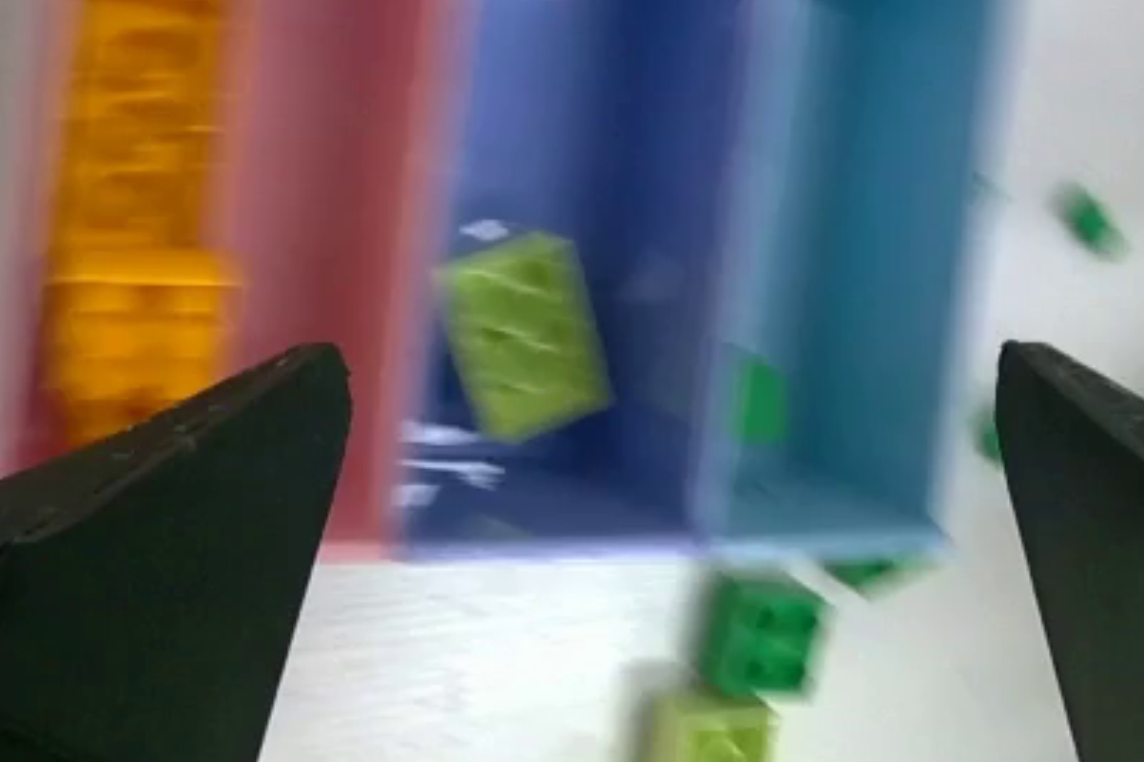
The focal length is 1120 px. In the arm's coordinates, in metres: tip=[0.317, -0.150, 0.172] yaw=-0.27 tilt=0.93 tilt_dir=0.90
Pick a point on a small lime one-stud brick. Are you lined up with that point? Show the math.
Small lime one-stud brick: pixel (517, 312)
Where the gripper would land, going straight down: (397, 274)
Error right in the image ≈ 0.026 m
Error up in the image ≈ -0.009 m
Image right, in the arm's axes = (cos(yaw), sin(yaw)) = (cos(-0.27), sin(-0.27)) = (0.964, -0.267)
Image up, in the arm's axes = (-sin(yaw), cos(yaw)) = (0.267, 0.964)
Move = error right * image right + error up * image up = 0.026 * (0.964, -0.267) + (-0.009) * (0.267, 0.964) = (0.023, -0.016) m
New position = tip + move = (0.317, -0.150) + (0.023, -0.016) = (0.340, -0.166) m
Distance to move = sqrt(0.023^2 + (-0.016)^2) = 0.028 m
Lined up (within 0.02 m)? 0.028 >= 0.02, so no
